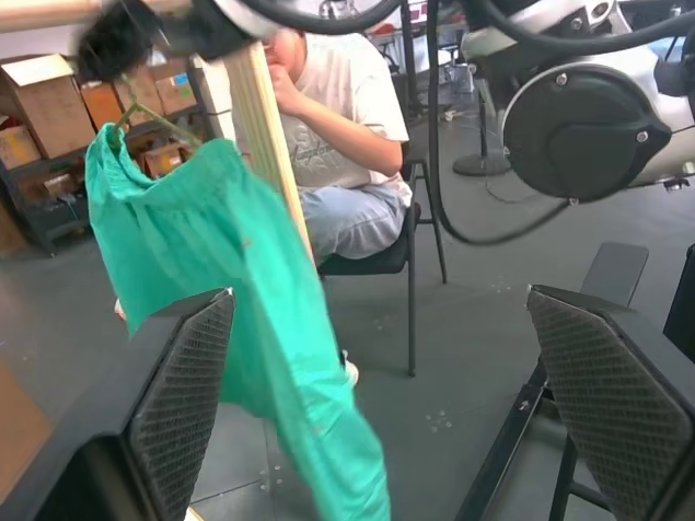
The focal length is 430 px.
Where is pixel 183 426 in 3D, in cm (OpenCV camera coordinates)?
(-2.8, 2.8, 7.3)

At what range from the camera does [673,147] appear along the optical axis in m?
0.222

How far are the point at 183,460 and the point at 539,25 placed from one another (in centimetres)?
24.4

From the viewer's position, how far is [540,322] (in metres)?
0.102

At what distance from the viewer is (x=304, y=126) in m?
0.995

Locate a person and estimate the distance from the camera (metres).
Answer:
[335,119], 0.931 metres

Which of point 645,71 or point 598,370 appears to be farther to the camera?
point 645,71

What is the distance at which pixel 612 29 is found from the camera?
21.7cm

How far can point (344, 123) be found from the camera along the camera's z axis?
0.935m

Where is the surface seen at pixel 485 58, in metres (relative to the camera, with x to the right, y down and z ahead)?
(0.075, -0.110, 0.232)

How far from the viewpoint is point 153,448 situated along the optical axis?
64 millimetres

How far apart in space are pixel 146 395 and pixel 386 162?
945mm

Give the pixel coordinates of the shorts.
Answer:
(243, 293)

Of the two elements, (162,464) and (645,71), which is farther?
(645,71)

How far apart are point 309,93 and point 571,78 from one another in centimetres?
83.3

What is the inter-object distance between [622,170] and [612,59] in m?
0.055

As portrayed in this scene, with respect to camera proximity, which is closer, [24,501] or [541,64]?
[24,501]

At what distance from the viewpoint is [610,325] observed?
0.254ft

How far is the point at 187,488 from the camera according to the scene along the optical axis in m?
0.075
